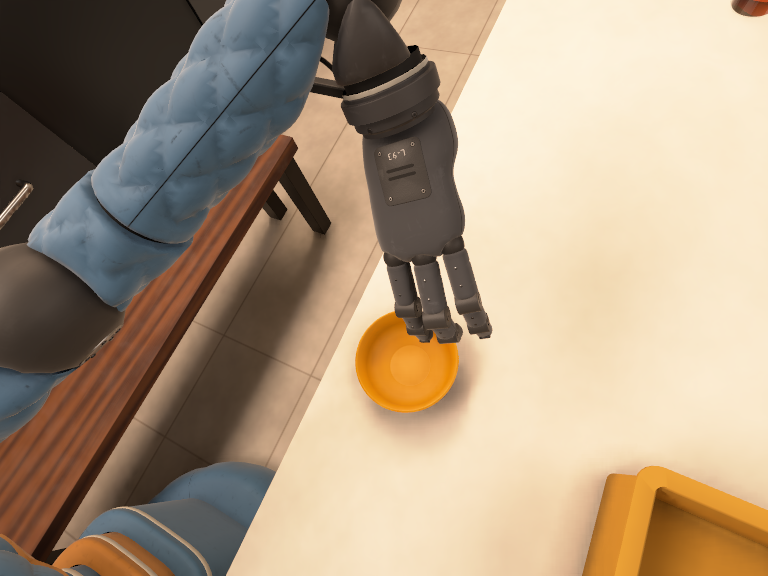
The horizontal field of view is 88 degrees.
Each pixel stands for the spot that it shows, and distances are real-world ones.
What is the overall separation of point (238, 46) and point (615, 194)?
602mm

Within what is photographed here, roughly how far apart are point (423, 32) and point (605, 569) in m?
2.207

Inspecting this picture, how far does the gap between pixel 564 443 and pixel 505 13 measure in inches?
32.66

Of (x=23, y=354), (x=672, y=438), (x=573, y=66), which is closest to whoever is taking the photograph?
(x=23, y=354)

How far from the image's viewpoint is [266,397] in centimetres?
140.6

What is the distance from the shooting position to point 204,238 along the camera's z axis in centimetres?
112.8

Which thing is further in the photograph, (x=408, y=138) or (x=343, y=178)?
(x=343, y=178)

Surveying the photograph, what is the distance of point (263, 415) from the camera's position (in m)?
1.383

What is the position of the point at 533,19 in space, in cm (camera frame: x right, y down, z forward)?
(30.1, -54.0, 80.7)

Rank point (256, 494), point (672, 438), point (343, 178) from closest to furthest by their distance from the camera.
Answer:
1. point (672, 438)
2. point (256, 494)
3. point (343, 178)

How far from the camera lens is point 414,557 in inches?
19.35

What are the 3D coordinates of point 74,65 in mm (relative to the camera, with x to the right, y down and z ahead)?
(-933, -671, 1209)

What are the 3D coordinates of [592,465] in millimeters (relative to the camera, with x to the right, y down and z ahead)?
(256, 218, 493)

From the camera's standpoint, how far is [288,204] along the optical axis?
172.2 cm

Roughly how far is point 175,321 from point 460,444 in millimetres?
827

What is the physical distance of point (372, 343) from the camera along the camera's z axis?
579mm

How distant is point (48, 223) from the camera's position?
0.848ft

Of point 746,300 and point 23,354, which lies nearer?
point 23,354

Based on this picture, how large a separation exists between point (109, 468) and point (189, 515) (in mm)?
659

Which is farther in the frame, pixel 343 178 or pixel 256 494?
pixel 343 178

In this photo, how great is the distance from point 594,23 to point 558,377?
692 millimetres

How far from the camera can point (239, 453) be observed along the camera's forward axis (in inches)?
53.06

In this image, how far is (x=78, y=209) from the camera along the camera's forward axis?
251 mm
